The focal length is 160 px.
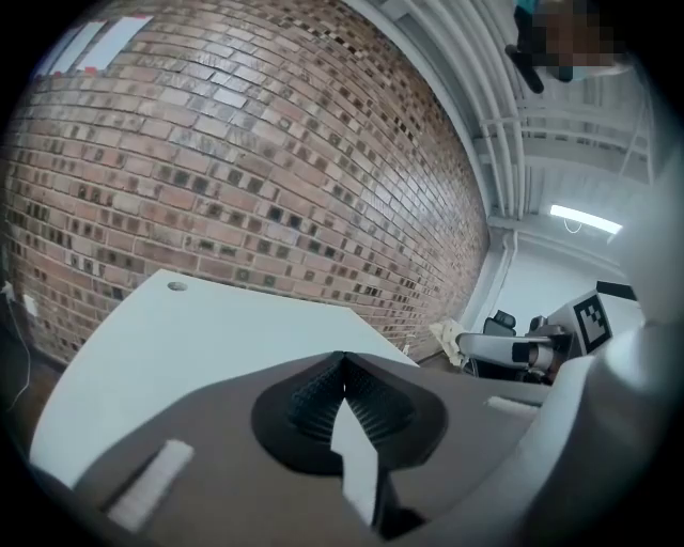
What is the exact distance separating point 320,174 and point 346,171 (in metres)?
0.124

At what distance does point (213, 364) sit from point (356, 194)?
72.9 cm

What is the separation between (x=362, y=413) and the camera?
8.6 centimetres

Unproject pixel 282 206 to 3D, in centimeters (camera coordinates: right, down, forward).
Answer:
(-20.2, -23.1, 52.2)

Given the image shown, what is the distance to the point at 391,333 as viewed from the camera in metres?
1.208

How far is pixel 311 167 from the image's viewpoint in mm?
525

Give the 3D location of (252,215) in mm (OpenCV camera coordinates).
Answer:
(-291, -191, 479)

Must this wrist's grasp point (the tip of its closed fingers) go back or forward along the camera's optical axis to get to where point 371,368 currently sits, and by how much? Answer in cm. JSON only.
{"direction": "back", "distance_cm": 2.2}

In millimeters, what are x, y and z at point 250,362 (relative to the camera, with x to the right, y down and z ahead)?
(-174, 174, 266)

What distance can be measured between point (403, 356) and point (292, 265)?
1.759 ft

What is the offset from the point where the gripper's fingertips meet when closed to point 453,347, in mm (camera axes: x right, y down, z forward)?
(118, 31, 40)

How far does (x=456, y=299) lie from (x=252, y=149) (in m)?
2.631

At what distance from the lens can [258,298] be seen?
51.3cm

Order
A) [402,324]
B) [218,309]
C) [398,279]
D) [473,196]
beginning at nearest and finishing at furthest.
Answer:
1. [218,309]
2. [398,279]
3. [402,324]
4. [473,196]

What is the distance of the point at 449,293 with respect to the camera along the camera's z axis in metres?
1.714

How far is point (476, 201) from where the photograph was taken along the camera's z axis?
4.915ft

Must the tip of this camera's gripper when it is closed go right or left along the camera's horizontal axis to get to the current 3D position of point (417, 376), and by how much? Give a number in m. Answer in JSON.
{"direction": "right", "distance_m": 0.031}

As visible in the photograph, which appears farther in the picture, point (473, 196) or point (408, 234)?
point (473, 196)

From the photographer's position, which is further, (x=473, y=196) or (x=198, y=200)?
(x=473, y=196)

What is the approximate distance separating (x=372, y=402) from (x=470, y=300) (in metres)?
3.528

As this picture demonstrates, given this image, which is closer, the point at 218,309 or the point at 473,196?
the point at 218,309

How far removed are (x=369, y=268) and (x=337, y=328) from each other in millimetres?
391

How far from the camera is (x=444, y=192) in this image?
40.81 inches

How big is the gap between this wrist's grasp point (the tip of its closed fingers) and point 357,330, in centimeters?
52.6

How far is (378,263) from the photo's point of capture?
2.838 feet

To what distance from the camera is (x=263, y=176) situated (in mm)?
456

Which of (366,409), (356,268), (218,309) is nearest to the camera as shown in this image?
(366,409)
